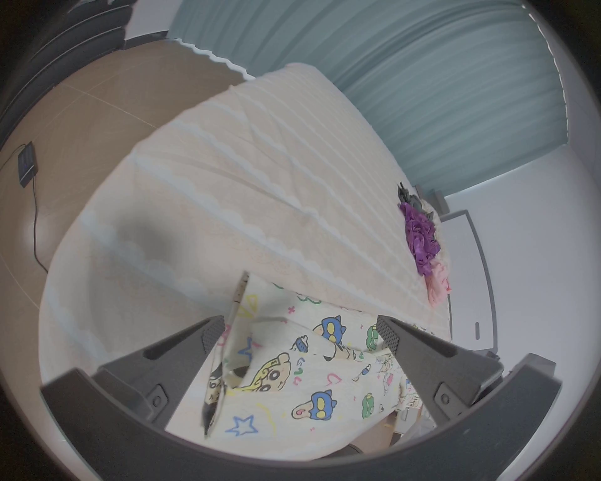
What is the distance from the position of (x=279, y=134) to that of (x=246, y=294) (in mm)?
262

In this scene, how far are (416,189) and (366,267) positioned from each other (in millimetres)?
1954

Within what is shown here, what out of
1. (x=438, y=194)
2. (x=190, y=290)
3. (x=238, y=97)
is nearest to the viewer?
(x=190, y=290)

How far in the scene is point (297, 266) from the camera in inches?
7.53

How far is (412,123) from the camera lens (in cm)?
101.7

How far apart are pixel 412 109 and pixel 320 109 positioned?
118.0 centimetres

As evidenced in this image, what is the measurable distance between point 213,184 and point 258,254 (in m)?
0.088

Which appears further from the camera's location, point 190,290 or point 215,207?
point 215,207

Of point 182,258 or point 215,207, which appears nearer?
point 182,258

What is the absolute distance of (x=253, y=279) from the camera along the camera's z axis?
0.482 ft

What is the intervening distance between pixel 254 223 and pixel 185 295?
0.324 ft

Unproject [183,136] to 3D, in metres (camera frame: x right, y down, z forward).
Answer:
(-0.137, -0.123, 0.145)

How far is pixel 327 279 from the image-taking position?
218 millimetres

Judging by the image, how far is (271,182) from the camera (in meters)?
0.208

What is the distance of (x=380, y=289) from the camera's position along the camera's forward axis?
1.001ft

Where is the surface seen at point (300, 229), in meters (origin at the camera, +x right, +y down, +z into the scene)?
(0.001, -0.014, 0.214)

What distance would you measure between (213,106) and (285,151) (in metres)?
0.137

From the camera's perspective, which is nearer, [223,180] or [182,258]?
[182,258]

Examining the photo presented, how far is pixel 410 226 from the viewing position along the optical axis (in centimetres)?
57.5

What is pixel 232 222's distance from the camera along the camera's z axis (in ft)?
0.518

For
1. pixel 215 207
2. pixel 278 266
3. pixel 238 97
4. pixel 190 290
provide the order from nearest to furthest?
pixel 190 290 → pixel 215 207 → pixel 278 266 → pixel 238 97

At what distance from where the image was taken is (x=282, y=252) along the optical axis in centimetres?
18.4

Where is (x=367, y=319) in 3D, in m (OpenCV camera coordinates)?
(0.114, 0.132, 0.243)
